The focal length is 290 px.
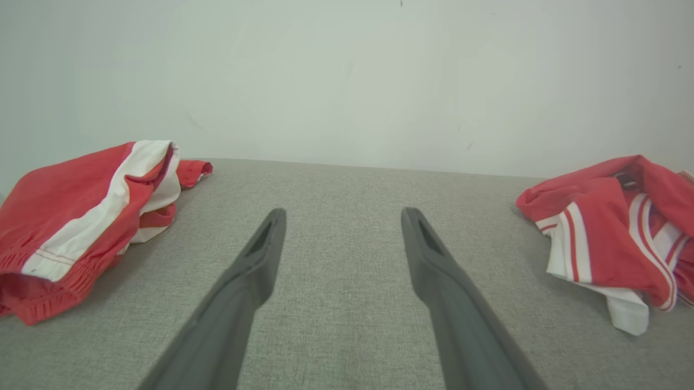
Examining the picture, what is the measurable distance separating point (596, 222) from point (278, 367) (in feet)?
0.88

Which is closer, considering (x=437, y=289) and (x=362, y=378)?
(x=437, y=289)

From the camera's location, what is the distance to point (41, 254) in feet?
0.58

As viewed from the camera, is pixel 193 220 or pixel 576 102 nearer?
pixel 193 220

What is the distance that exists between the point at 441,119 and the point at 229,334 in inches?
24.21

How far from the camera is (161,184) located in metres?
0.28

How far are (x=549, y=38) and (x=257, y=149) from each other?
61.2 centimetres

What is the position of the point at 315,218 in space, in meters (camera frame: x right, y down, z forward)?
(-0.035, 0.027, 0.317)

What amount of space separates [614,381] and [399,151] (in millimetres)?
508

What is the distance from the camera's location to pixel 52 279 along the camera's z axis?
0.567 feet

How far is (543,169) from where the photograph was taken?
651mm

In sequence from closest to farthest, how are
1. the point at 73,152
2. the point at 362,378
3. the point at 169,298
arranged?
the point at 362,378 → the point at 169,298 → the point at 73,152

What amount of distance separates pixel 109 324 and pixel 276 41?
0.52m

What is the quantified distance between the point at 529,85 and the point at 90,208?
70.3 centimetres

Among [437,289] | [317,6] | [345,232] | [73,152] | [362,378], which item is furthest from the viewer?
[73,152]

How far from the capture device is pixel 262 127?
2.012ft

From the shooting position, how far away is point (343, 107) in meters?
0.59

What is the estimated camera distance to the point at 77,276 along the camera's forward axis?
183 millimetres

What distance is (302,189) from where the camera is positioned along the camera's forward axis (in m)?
0.38

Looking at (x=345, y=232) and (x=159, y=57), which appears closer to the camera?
(x=345, y=232)

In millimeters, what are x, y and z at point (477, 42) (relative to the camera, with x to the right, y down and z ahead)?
(241, -282, 542)

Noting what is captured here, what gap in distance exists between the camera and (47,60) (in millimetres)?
547

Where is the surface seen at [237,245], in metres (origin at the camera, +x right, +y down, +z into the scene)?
(-0.106, 0.049, 0.273)
